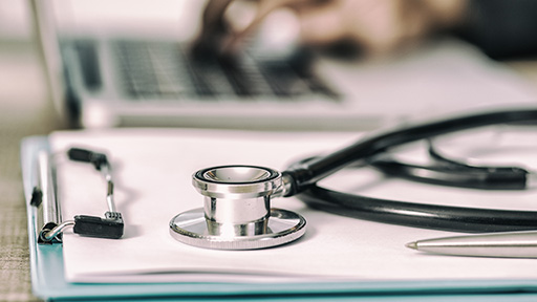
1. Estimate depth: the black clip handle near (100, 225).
43.6 cm.
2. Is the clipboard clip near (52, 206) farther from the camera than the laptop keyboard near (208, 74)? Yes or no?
No.
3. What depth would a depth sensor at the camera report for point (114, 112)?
68.1 cm.
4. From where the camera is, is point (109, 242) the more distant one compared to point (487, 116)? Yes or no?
No.
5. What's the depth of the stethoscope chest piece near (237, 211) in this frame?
42.8 cm.
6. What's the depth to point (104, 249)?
42.4 cm.
